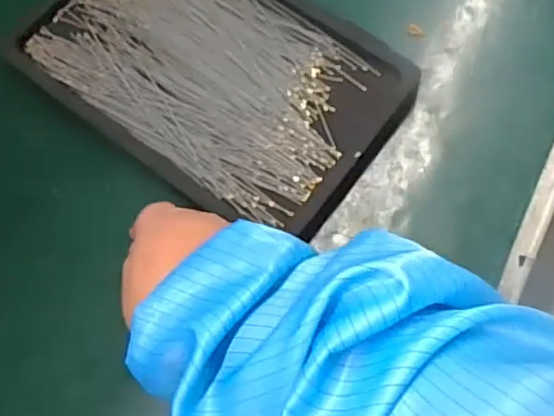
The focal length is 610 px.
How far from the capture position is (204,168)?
38.1cm

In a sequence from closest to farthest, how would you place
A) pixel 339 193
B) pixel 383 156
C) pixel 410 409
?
pixel 410 409 < pixel 339 193 < pixel 383 156

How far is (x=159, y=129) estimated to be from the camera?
0.393m

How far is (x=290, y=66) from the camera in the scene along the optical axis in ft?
1.301

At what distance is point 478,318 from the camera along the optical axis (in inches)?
8.53

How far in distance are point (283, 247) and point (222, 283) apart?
3.0 centimetres

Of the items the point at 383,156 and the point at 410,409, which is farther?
the point at 383,156

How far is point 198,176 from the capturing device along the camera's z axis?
381mm

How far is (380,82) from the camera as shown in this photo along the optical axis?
0.388 meters

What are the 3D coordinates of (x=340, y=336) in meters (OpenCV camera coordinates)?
(0.022, 0.043, 0.212)

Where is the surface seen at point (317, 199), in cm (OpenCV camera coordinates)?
(2.5, -0.6, 36.1)

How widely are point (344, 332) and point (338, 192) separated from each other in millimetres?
164

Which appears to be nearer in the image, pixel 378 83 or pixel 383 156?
pixel 378 83

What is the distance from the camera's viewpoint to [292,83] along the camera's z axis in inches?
15.47

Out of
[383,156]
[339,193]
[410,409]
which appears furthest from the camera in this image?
[383,156]

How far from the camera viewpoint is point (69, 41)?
0.423m

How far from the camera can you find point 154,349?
10.39 inches

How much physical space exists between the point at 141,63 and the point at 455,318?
28.3 centimetres

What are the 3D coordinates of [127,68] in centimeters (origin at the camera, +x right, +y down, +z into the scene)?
(-9.8, -9.3, 41.0)

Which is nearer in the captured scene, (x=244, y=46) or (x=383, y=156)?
(x=244, y=46)

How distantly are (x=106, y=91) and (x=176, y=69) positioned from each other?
0.154ft

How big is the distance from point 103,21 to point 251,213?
0.577ft

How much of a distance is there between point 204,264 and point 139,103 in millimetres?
167
